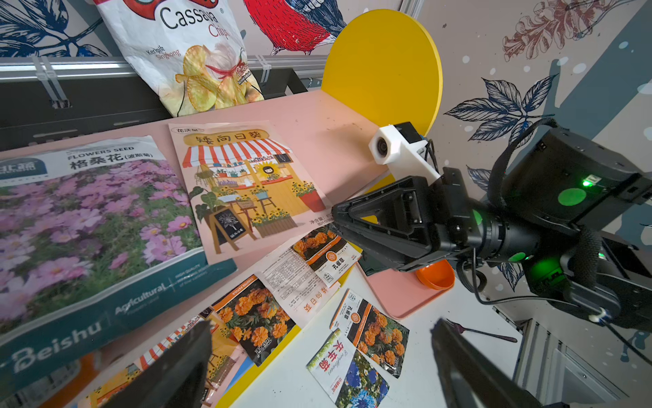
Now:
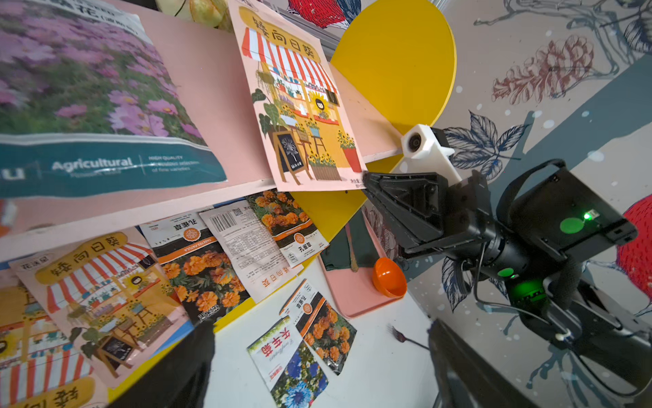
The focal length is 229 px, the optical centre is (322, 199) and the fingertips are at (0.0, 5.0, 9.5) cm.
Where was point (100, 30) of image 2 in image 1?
[126, 171]
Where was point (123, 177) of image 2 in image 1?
[161, 300]
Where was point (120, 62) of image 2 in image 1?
[143, 197]
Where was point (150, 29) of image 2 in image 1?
[161, 142]
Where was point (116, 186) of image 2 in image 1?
[158, 310]
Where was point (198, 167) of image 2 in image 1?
[213, 268]
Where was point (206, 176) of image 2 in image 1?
[221, 273]
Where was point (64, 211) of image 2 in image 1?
[129, 342]
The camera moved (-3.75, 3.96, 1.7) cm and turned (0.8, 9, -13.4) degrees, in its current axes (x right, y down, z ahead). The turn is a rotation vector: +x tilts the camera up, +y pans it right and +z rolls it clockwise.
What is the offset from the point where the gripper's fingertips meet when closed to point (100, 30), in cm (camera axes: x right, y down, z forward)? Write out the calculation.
Match in image 1: (126, 171)
Lens distortion: small, but non-square pixels can throw off triangulation
Depth ≈ 13.9 cm
Right of the camera ≈ -13.5 cm
Down from the camera ≈ -9.6 cm
From the fingertips = (right, down, depth) - fingertips = (-13.5, -9.6, 13.9) - (0.0, 5.0, 9.5) = (-13.5, -14.6, 4.4) cm
Between the fingers? no
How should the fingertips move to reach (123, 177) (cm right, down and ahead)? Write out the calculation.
Match in image 1: (161, 300)
Lens distortion: small, but non-square pixels can throw off triangulation
Depth ≈ 9.6 cm
Right of the camera = (x - centre x) × depth / focal length = (123 - 322) × 9.6 / 229 = -8.3 cm
Down from the camera = (y - centre y) × depth / focal length = (177 - 199) × 9.6 / 229 = -0.9 cm
From the fingertips = (right, down, depth) - fingertips = (-8.3, -0.9, 9.6) - (0.0, 5.0, 9.5) = (-8.3, -5.9, 0.1) cm
Between the fingers? no
